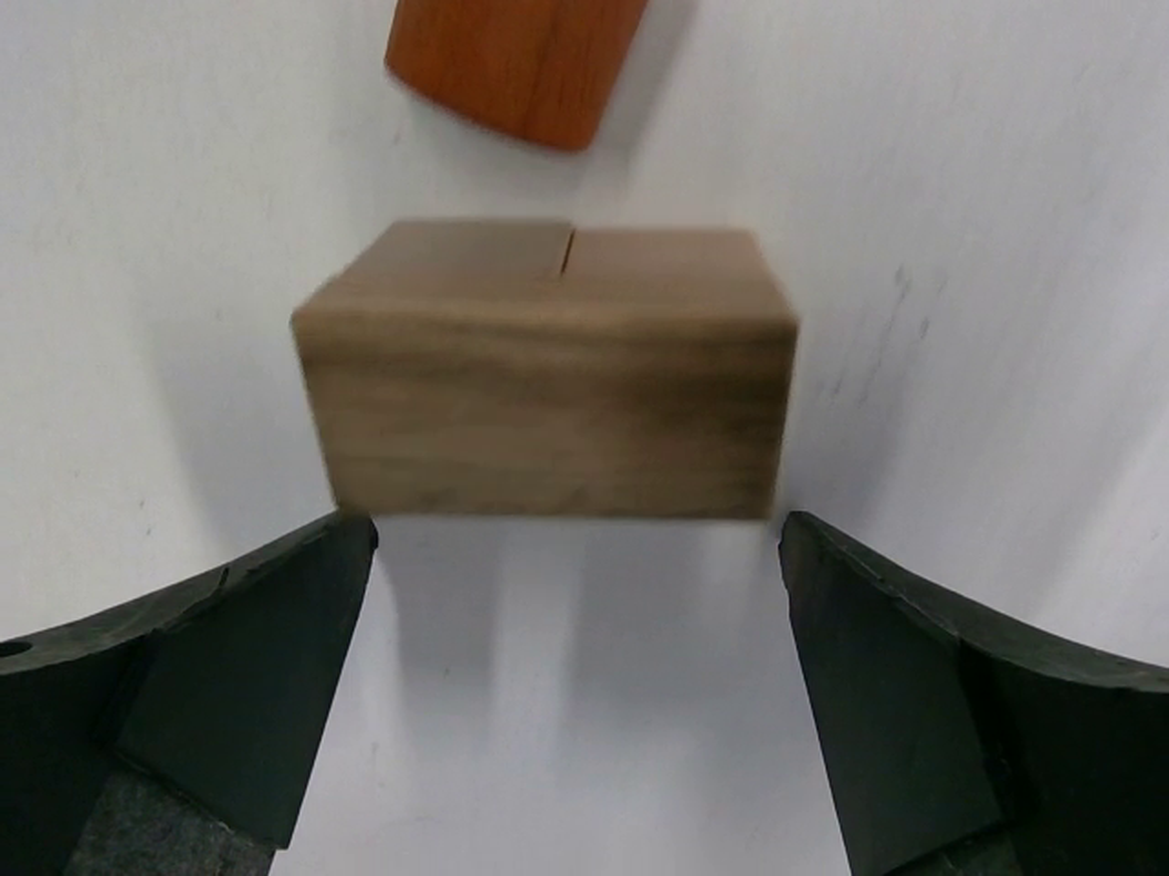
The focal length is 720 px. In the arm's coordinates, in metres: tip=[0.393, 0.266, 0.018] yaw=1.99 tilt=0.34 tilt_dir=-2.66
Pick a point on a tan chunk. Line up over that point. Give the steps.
Tan chunk: at (548, 393)
Where the gripper would land: (574, 516)
Error right in the image ≈ 0.000 m
Error up in the image ≈ 0.052 m
Image right, in the arm's axes = (cos(yaw), sin(yaw)) = (cos(1.99), sin(1.99)) = (-0.407, 0.913)
Image up, in the arm's axes = (-sin(yaw), cos(yaw)) = (-0.913, -0.407)
Move = error right × image right + error up × image up = 0.000 × (-0.407, 0.913) + 0.052 × (-0.913, -0.407) = (-0.047, -0.021) m
Target = tip + move = (0.393, 0.266) + (-0.047, -0.021) = (0.346, 0.245) m
Length of the move = √((-0.047)² + (-0.021)²) = 0.051 m
Lined up before the move (within 0.02 m)? 0.051 ≥ 0.02, so no
